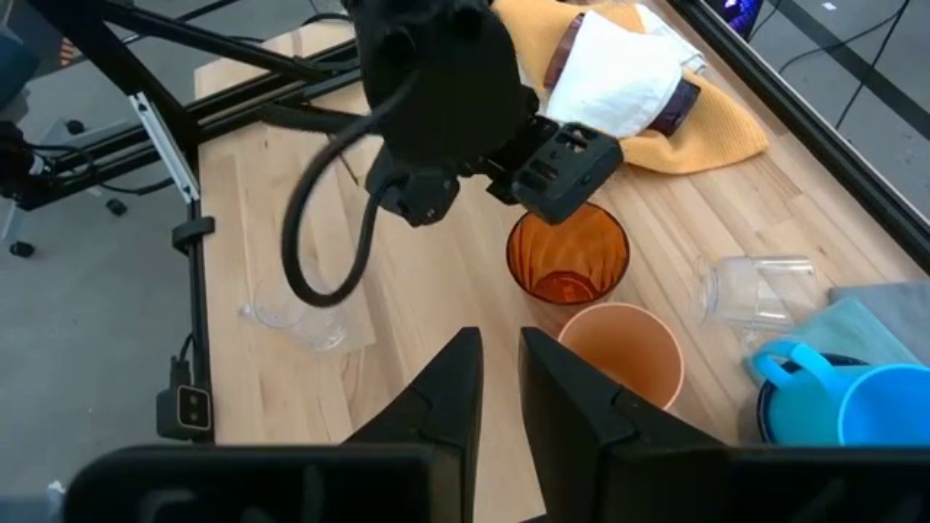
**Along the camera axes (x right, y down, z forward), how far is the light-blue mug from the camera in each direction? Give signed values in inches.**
(8.8, 3.5, 11.5)

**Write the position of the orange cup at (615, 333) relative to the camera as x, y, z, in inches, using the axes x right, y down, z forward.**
(4.3, 1.9, 13.1)

